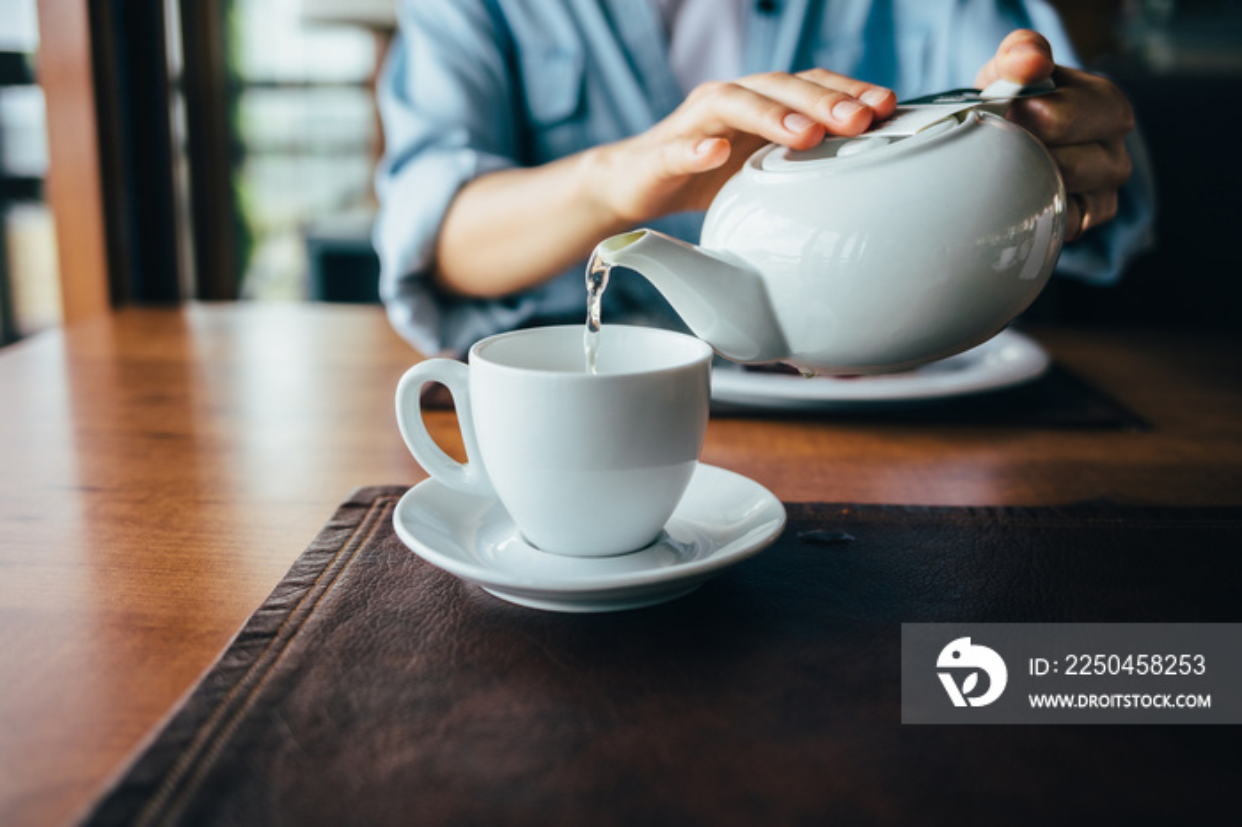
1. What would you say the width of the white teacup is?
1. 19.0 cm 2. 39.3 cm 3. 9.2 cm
3. 9.2 cm
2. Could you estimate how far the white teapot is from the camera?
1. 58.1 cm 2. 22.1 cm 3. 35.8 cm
1. 58.1 cm
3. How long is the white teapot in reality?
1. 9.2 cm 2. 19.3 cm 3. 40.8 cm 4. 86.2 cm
2. 19.3 cm
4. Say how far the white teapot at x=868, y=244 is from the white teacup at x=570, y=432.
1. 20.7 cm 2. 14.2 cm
2. 14.2 cm
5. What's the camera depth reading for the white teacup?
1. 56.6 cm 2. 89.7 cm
1. 56.6 cm
